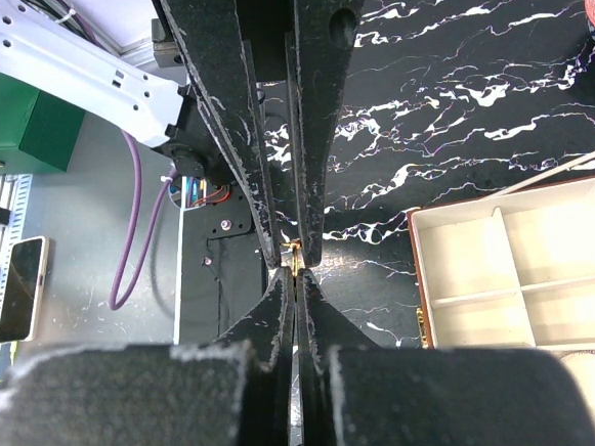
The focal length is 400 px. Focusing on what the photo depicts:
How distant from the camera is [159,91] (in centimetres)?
40.5

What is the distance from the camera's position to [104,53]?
1.239ft

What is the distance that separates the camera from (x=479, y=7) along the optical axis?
504 millimetres

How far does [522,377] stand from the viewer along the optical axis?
0.106 ft

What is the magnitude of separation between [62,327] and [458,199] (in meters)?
0.581

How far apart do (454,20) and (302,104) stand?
19.64 inches

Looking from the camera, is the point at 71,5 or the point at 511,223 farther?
the point at 71,5

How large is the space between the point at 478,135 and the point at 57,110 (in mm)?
657

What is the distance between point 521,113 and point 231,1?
1.459 ft

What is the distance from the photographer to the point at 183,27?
3.95 inches

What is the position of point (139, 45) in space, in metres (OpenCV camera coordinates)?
(-0.287, -0.323, 0.726)

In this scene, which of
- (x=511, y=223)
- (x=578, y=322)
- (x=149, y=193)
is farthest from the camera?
(x=149, y=193)

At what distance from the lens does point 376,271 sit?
1.489ft

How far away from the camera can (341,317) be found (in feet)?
0.315

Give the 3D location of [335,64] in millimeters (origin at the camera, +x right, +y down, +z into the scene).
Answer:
(10, -44, 111)

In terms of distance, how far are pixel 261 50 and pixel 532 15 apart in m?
0.482

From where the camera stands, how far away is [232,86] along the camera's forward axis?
0.111 metres

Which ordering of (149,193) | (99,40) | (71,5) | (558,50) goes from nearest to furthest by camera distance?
(558,50)
(149,193)
(71,5)
(99,40)

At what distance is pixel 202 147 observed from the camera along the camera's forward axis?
1.444 feet

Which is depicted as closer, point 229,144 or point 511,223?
point 229,144

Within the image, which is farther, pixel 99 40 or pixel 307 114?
pixel 99 40

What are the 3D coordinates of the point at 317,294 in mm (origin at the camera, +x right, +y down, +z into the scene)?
(6, 20, 114)

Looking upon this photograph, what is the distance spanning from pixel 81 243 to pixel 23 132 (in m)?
0.196
